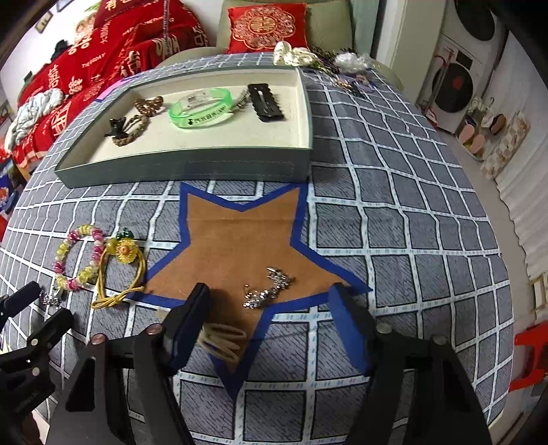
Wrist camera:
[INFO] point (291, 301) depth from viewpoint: 119 mm
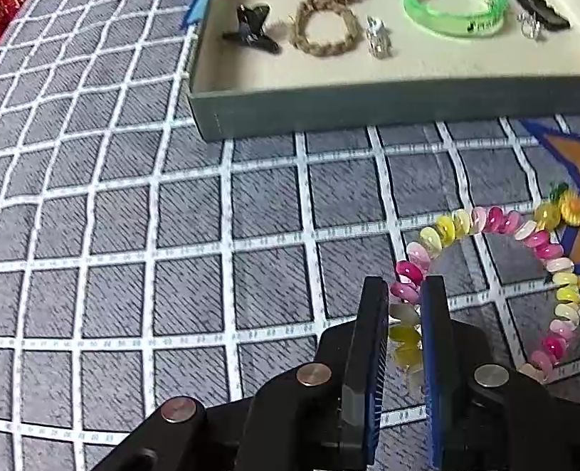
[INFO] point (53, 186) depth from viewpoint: 235 mm
